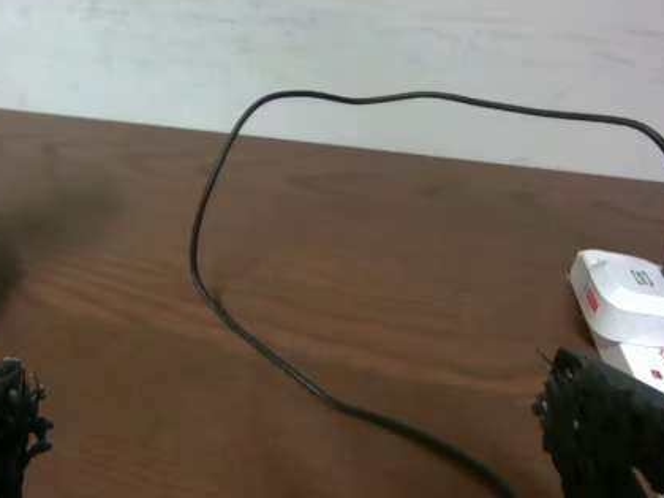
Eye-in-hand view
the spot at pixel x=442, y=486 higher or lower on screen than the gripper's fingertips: lower
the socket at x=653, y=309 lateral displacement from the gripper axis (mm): right by 215
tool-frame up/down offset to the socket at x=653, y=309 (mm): down by 101
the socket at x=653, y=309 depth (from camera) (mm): 291
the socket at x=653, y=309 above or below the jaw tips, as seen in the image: above
